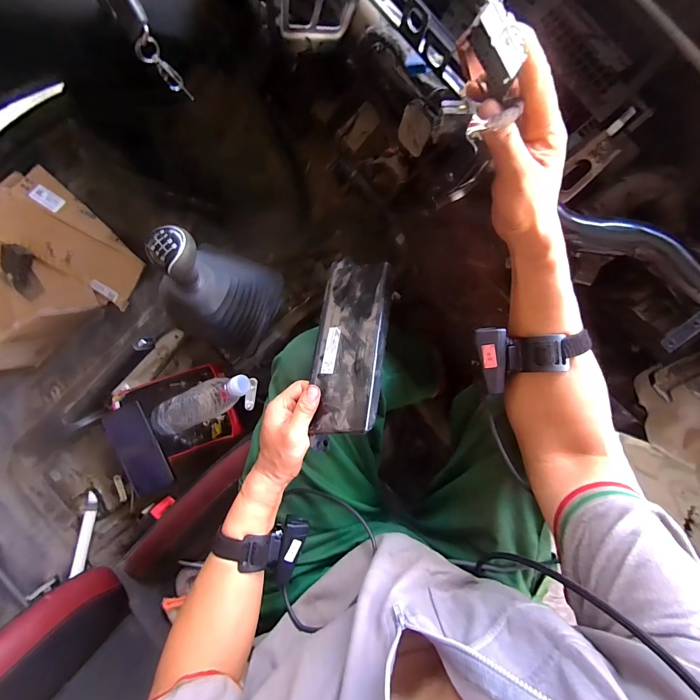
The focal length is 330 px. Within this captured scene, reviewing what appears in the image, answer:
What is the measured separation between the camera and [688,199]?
441mm

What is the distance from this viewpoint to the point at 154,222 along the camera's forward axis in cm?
70.3

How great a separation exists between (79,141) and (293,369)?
75.9cm

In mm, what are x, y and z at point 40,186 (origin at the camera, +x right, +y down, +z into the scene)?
(-686, -363, 722)

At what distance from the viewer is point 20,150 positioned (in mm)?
737

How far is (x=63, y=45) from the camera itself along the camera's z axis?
75.0 cm

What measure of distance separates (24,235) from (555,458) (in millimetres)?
1070

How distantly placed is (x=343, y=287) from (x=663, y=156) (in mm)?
433

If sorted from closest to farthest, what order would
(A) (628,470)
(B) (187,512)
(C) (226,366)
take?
(B) (187,512) → (C) (226,366) → (A) (628,470)

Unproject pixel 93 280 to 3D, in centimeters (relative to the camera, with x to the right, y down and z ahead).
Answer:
(-56.9, -15.4, 72.2)

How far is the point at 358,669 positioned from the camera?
0.777 ft

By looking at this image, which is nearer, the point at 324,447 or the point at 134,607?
the point at 324,447

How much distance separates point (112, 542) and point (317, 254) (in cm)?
73.3

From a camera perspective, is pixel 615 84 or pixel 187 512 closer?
pixel 615 84

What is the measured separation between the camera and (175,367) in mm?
650

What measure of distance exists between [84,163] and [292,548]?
0.909m

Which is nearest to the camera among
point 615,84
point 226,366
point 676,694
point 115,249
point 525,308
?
point 676,694

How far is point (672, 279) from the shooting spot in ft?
1.168

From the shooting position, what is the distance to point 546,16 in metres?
0.357

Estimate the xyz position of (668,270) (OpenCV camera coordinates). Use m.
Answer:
(0.347, -0.087, 0.354)

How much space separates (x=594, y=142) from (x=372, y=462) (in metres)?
0.515

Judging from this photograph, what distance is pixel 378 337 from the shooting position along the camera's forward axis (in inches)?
14.51

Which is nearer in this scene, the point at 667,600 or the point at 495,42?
the point at 495,42
